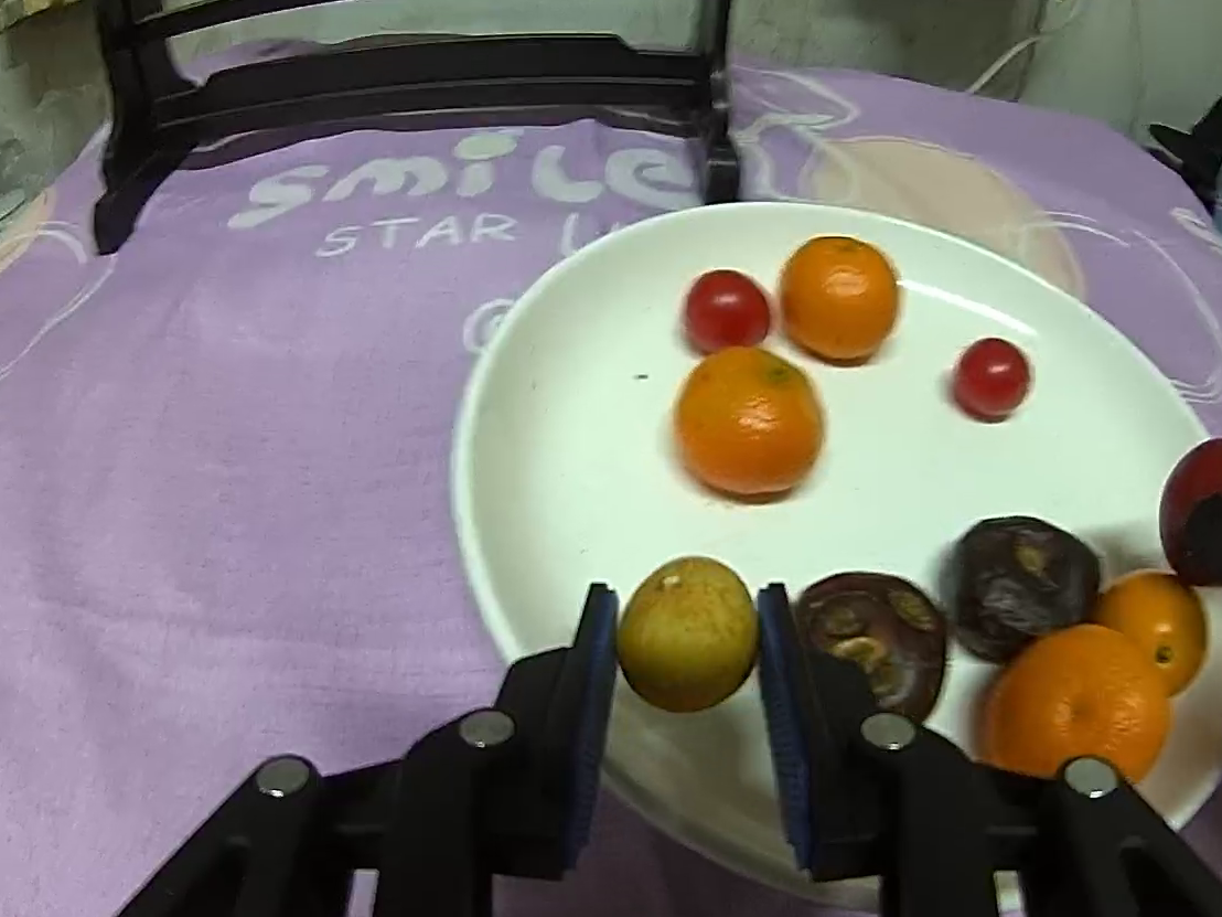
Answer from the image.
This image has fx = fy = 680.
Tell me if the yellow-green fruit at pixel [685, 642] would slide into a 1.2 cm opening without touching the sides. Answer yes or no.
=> No.
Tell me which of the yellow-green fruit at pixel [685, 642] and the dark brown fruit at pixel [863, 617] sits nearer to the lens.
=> The yellow-green fruit.
